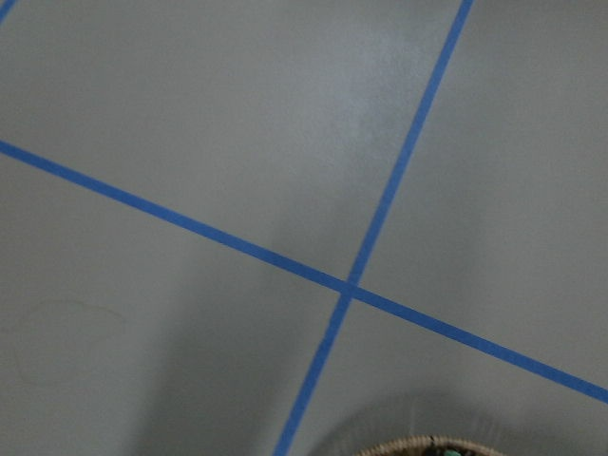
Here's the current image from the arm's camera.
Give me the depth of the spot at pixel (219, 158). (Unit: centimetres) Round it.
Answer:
38 cm
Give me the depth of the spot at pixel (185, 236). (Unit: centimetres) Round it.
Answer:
37 cm
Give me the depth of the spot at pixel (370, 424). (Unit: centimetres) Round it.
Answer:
34 cm
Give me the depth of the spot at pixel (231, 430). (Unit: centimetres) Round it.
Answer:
33 cm
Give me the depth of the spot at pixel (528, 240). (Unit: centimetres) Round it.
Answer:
37 cm
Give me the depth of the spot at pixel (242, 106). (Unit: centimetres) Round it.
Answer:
39 cm
